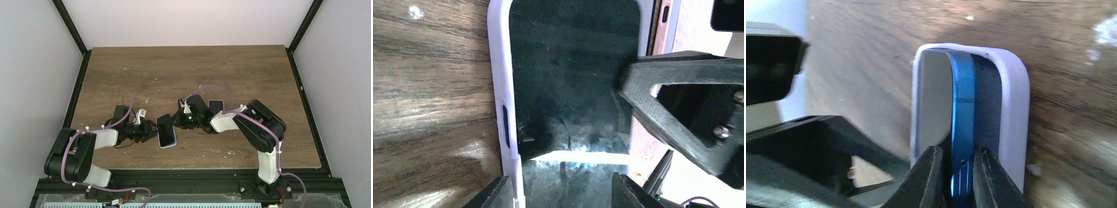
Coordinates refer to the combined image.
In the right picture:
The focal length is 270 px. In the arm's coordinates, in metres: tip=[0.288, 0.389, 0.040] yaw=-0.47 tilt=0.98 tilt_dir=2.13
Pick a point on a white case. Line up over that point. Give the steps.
White case: at (1010, 107)
Going straight down, the gripper lands at: (1009, 148)
Offset right in the picture ~ 0.016 m
Offset up in the picture ~ 0.021 m
Picture right, in the arm's axes = (cos(yaw), sin(yaw)) = (cos(-0.47), sin(-0.47)) = (0.892, -0.453)
Picture up, in the arm's axes = (-sin(yaw), cos(yaw)) = (0.453, 0.892)
Move = offset right * picture right + offset up * picture up = 0.016 * (0.892, -0.453) + 0.021 * (0.453, 0.892) = (0.024, 0.011) m
Goal = tip + move = (0.288, 0.389) + (0.024, 0.011) = (0.312, 0.400) m
Length of the move = sqrt(0.024**2 + 0.011**2) = 0.026 m
Already lined up (within 0.02 m)? 0.026 >= 0.02, so no
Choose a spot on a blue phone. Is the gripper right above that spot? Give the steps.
Blue phone: at (962, 100)
Going straight down, the gripper lands at: (1009, 148)
Offset right in the picture ~ 0.011 m (as if seen from straight overhead; perspective puts the point's pixel left of the landing spot)
Offset up in the picture ~ 0.024 m
Picture right, in the arm's axes = (cos(yaw), sin(yaw)) = (cos(-0.47), sin(-0.47)) = (0.892, -0.453)
Picture up, in the arm's axes = (-sin(yaw), cos(yaw)) = (0.453, 0.892)
Move = offset right * picture right + offset up * picture up = 0.011 * (0.892, -0.453) + 0.024 * (0.453, 0.892) = (0.021, 0.016) m
Goal = tip + move = (0.288, 0.389) + (0.021, 0.016) = (0.309, 0.405) m
Length of the move = sqrt(0.021**2 + 0.016**2) = 0.026 m
Lined up (within 0.02 m)? 0.026 >= 0.02, so no
